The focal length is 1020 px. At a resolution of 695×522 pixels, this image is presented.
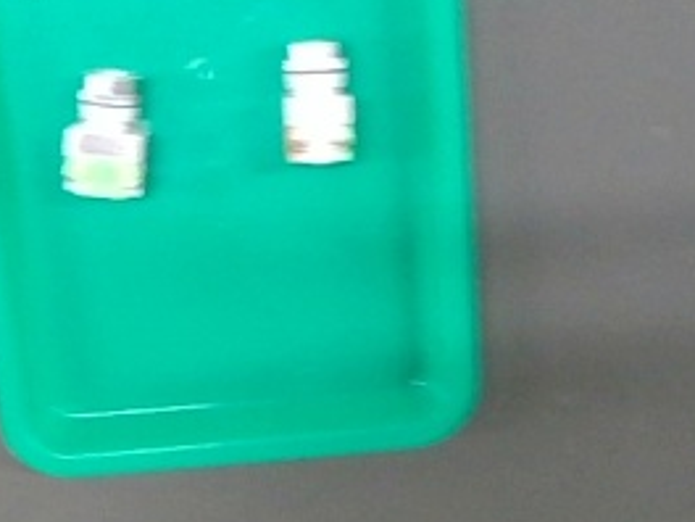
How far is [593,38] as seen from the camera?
0.552 metres

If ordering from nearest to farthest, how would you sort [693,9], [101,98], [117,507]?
[101,98]
[693,9]
[117,507]

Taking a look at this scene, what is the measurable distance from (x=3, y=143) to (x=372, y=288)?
8.47 inches

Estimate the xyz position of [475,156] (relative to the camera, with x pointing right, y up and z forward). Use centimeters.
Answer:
(6.8, 5.7, 56.2)

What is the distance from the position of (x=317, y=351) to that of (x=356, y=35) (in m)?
0.176

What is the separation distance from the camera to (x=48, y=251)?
55.3 centimetres

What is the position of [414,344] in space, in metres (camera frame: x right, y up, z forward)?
(0.037, -0.047, 0.583)

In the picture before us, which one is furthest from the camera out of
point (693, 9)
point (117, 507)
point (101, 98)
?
point (117, 507)

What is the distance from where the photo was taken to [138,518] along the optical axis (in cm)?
60.0

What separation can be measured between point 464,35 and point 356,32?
0.058 metres

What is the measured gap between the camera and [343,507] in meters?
0.609

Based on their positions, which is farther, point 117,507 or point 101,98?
point 117,507

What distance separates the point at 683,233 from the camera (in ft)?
1.912

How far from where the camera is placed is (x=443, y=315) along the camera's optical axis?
55.7 centimetres

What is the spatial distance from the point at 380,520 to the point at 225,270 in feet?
0.589

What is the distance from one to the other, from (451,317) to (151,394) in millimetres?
175

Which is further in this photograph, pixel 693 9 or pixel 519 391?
pixel 519 391

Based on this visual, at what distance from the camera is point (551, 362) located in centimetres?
59.7

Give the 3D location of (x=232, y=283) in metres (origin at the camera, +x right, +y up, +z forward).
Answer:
(-0.065, -0.012, 0.567)

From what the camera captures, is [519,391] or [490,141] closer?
[490,141]

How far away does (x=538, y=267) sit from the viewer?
582 millimetres

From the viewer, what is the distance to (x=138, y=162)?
0.523 m

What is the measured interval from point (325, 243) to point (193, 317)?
8.5 cm
